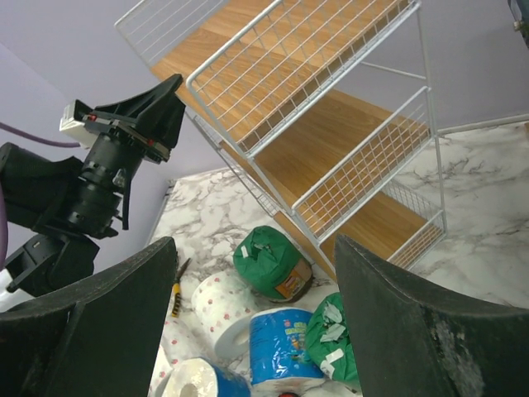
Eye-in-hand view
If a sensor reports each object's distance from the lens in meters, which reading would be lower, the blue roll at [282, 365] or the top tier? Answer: the top tier
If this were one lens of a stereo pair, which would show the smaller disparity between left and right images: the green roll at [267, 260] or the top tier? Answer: the green roll
